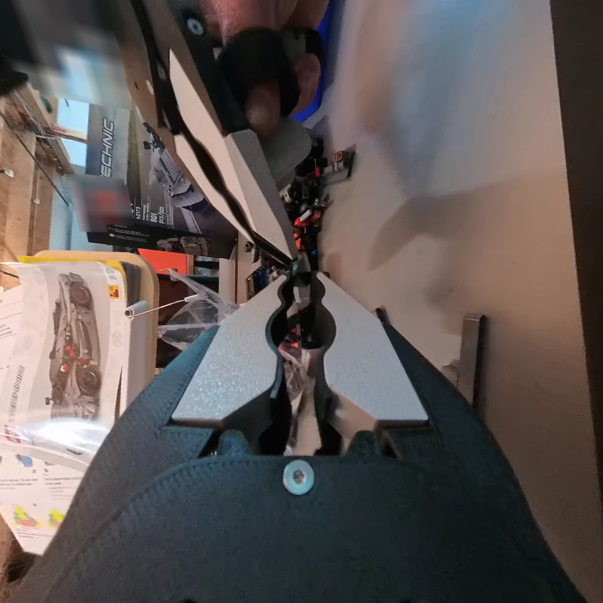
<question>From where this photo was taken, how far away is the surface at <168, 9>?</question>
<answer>94 mm</answer>
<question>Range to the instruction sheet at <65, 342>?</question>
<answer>338 mm</answer>
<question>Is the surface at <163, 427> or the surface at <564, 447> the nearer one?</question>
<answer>the surface at <163, 427></answer>
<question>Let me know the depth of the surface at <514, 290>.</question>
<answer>124 mm</answer>
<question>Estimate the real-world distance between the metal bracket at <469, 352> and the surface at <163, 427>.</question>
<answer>143 mm</answer>
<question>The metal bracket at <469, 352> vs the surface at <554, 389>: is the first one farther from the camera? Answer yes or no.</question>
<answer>yes</answer>
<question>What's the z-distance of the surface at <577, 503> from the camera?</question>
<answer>103 mm</answer>
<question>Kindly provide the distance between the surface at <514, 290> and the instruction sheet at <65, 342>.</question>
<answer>474 mm</answer>
